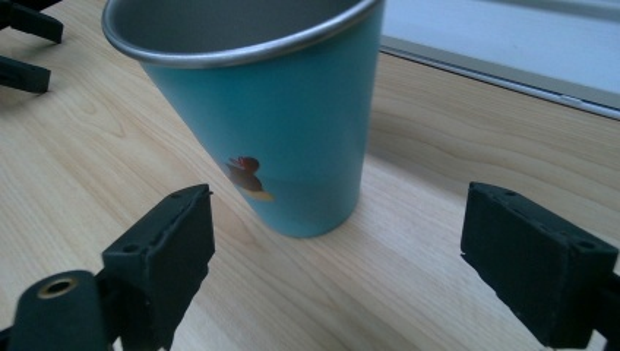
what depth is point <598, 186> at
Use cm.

16.2 centimetres

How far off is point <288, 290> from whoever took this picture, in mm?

152 millimetres

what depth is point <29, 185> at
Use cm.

21.9 centimetres

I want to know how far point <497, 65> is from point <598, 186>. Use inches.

3.7 inches

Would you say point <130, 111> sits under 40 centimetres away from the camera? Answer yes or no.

Yes

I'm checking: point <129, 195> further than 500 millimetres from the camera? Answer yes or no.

No

